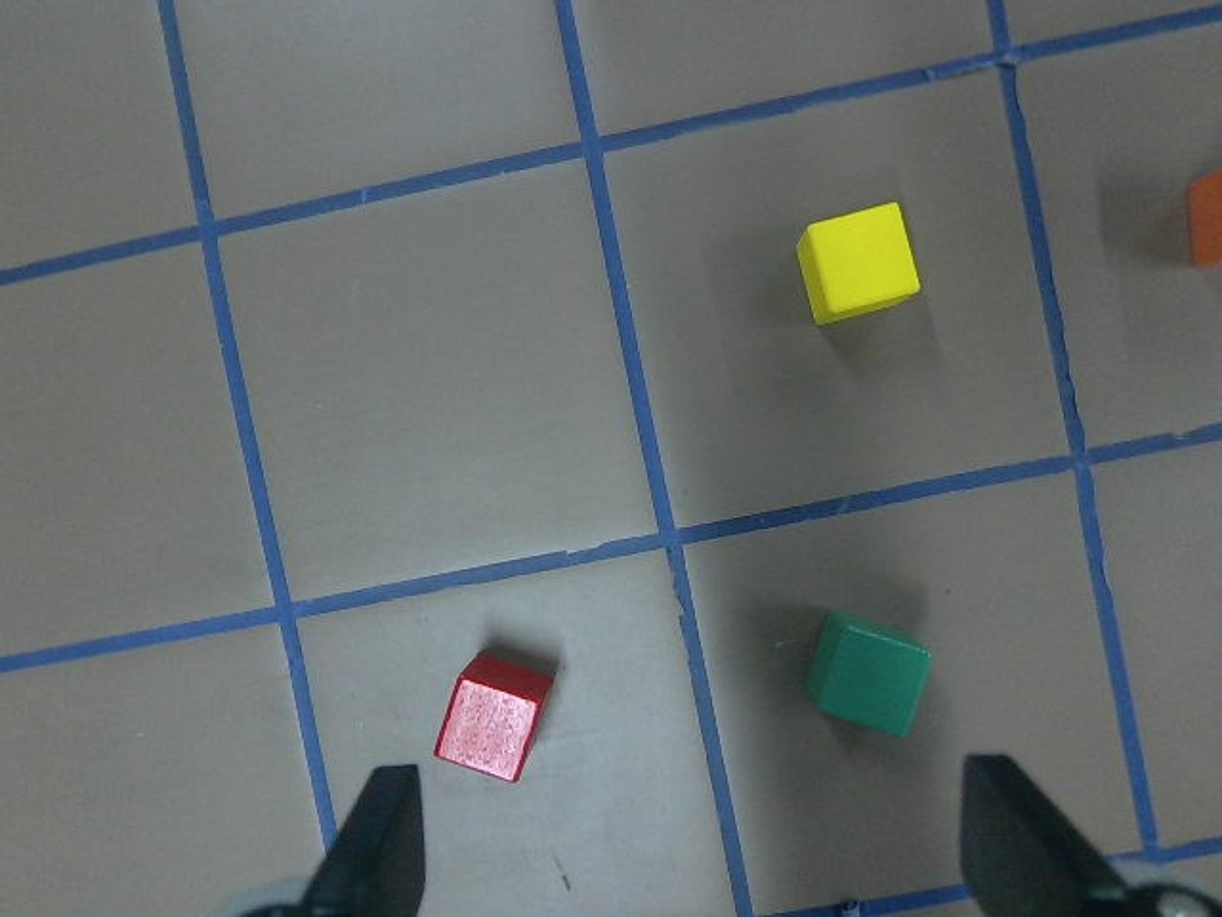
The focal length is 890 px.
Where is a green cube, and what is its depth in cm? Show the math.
Position in the image: (871, 669)
Edges: (852, 721), (883, 627)
Span in the image = √((883 - 852)² + (721 - 627)²) = 99 px
True span ≈ 5.3 cm
Depth = focal length · true span / span in the image = 890 · 5.3 / 99 = 47.6 cm
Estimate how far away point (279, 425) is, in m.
0.535
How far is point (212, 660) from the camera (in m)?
0.546
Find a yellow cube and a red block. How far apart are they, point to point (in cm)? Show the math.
Yellow cube: pixel (854, 256), depth ≈ 46.8 cm
Red block: pixel (493, 711), depth ≈ 49.0 cm
Difference in the image plane ≈ 31.1 cm
Depth difference = 49.0 - 46.8 = 2.2 cm
Total distance = √(difference in the image plane² + depth difference²) = √(31.1² + 2.2²) = 31.2 cm
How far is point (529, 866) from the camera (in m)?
0.546
